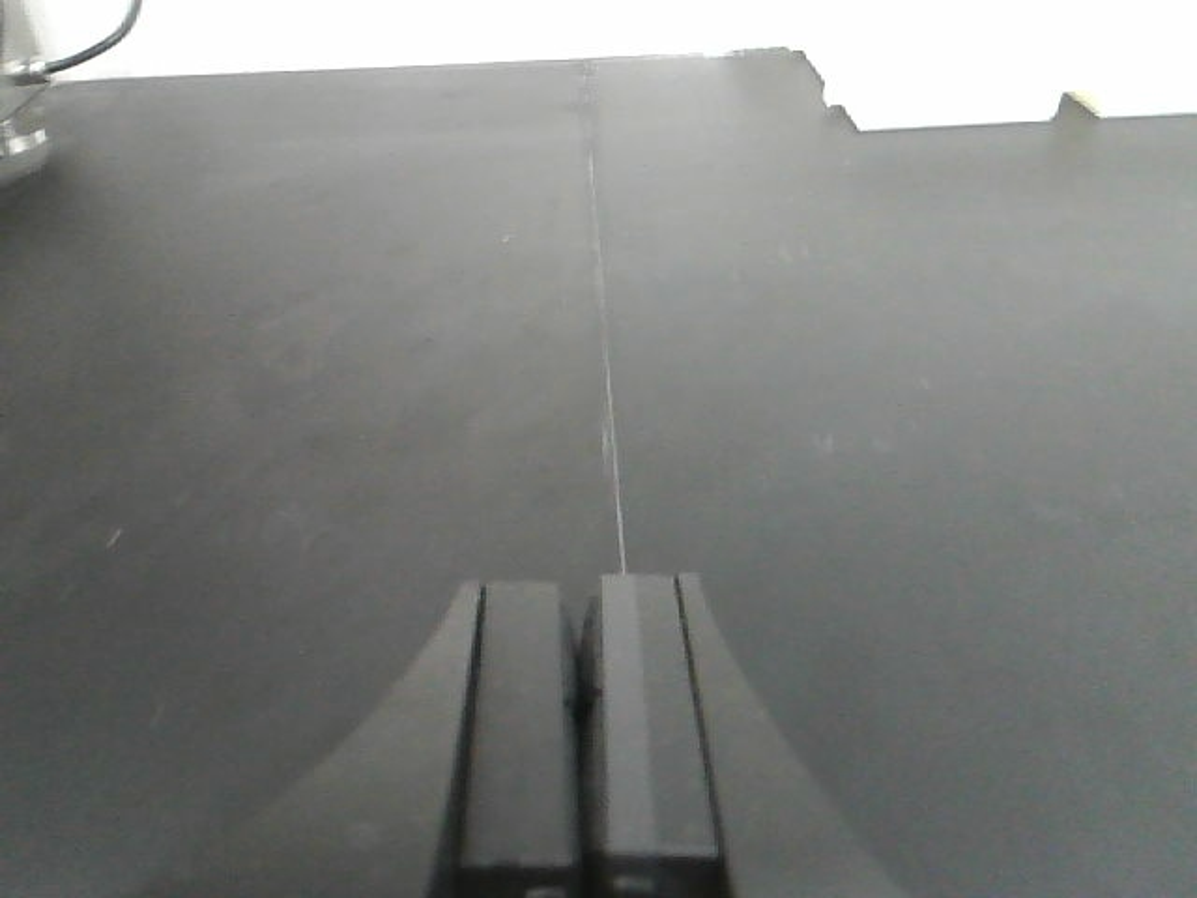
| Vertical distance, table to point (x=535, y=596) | 14.5 cm |
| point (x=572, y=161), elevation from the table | 0.0 cm |
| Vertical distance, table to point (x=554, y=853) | 15.3 cm |
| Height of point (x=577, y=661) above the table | 14.6 cm |
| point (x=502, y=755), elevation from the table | 15.0 cm |
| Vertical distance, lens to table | 22.5 cm |
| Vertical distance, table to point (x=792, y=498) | 0.0 cm |
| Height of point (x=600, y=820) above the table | 15.3 cm |
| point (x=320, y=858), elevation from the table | 16.0 cm |
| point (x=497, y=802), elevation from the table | 15.1 cm |
